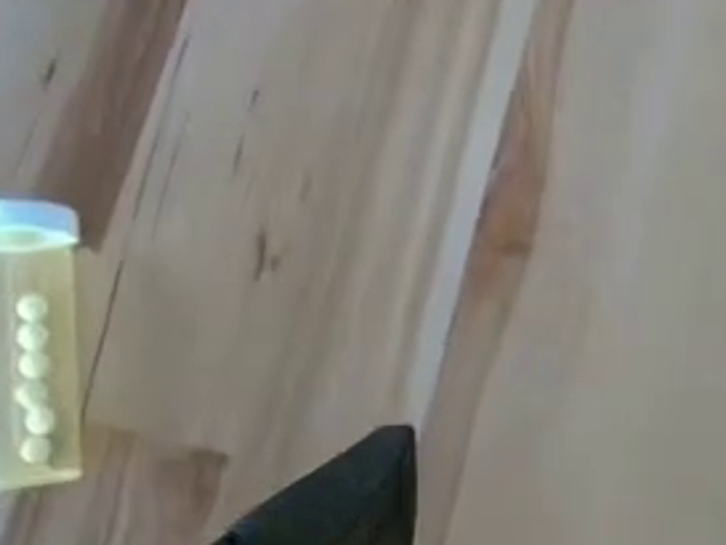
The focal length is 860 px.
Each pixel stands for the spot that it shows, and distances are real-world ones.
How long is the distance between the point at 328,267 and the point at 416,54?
0.203 ft

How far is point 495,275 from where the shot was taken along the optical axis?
222 mm

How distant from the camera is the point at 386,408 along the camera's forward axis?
0.705 feet

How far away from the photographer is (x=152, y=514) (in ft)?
0.684

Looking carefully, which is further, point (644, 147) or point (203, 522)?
point (644, 147)

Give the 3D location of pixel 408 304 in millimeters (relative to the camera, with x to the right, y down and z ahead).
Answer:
(12, 8, 220)

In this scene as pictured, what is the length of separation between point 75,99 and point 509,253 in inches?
4.43

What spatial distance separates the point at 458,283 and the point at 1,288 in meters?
0.107

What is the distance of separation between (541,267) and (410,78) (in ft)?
0.198

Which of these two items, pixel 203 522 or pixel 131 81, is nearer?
pixel 203 522

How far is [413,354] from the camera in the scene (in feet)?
0.714

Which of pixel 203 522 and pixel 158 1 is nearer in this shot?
pixel 203 522

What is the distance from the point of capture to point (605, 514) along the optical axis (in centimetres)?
21.1

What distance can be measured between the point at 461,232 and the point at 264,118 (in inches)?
2.25

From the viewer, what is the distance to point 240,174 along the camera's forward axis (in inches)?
8.86

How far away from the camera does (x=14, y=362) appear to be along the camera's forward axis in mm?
214

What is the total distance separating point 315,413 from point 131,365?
4.4 cm

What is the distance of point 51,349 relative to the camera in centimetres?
21.5

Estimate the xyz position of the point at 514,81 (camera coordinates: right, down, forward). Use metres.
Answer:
(0.041, -0.052, 0.233)

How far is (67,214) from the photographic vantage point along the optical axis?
216 mm

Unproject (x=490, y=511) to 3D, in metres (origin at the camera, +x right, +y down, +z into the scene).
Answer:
(0.032, 0.060, 0.211)
